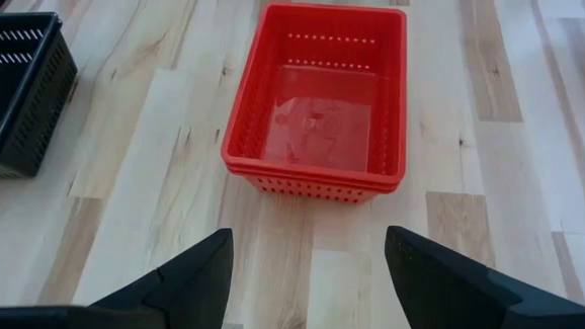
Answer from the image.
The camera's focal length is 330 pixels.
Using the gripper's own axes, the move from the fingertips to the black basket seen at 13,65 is 11 in to the left, 2 in up and 10 in forward.
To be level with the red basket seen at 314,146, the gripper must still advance 7 in.
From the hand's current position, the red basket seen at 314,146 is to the right.
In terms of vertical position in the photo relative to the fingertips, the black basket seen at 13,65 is further up.
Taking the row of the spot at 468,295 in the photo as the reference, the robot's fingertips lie above it.
